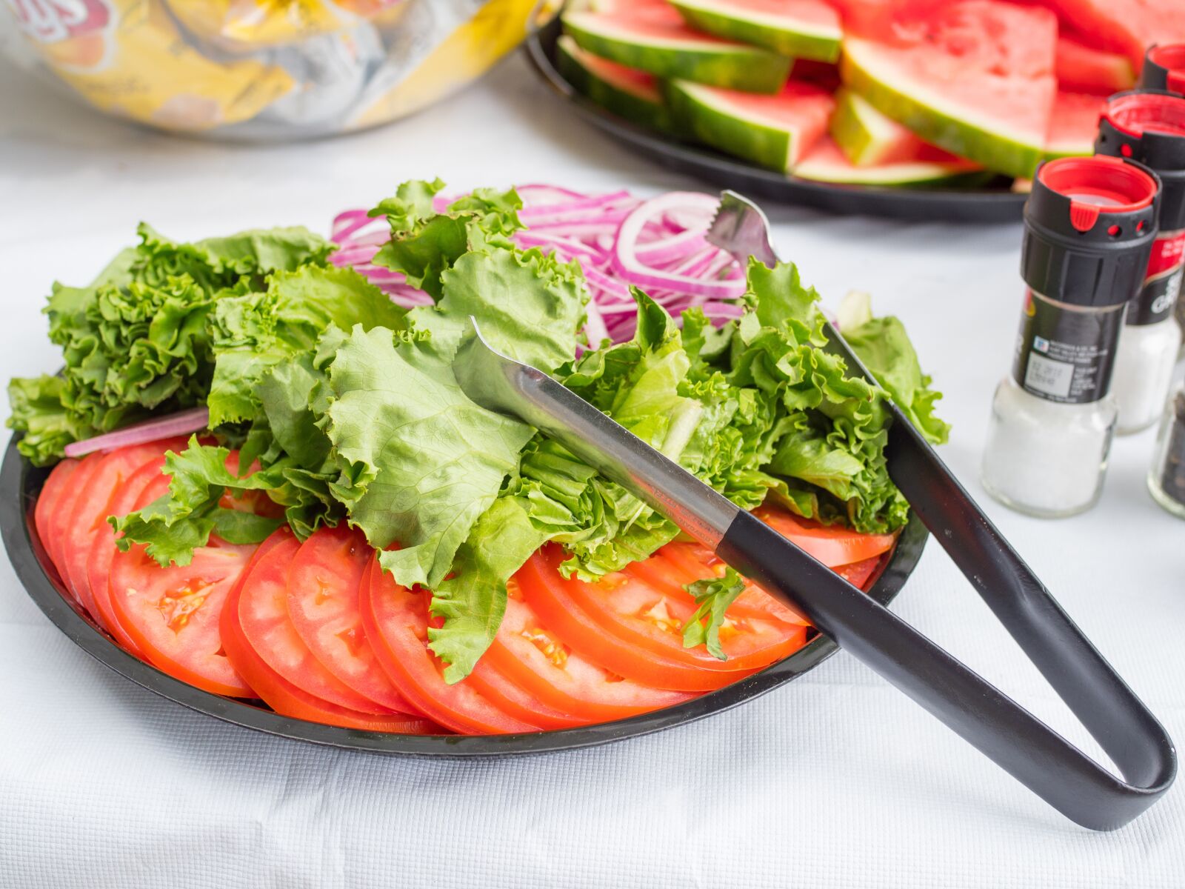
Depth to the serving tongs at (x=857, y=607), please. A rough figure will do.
About 49 cm.
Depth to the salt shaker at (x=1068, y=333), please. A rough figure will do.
About 58 cm.
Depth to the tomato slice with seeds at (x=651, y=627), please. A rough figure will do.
About 52 cm.
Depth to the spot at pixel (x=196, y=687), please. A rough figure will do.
About 52 cm.
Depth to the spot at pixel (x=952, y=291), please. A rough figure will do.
About 75 cm.
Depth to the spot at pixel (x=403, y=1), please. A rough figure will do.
About 76 cm.
